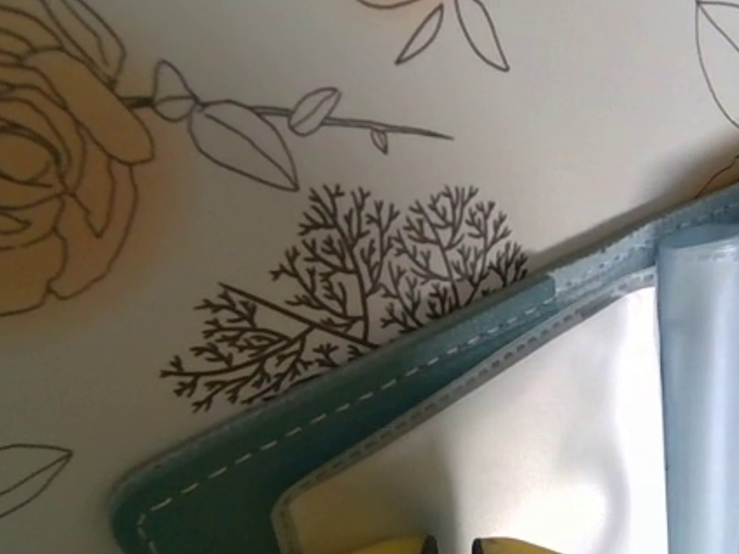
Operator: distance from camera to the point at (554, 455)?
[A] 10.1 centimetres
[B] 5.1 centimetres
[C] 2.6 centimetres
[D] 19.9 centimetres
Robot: A
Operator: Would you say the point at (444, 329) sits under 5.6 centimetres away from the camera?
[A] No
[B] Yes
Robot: A
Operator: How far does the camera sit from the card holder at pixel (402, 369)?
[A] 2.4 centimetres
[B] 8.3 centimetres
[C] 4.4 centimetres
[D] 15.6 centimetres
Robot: B
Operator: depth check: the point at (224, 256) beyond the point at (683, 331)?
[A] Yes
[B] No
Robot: B
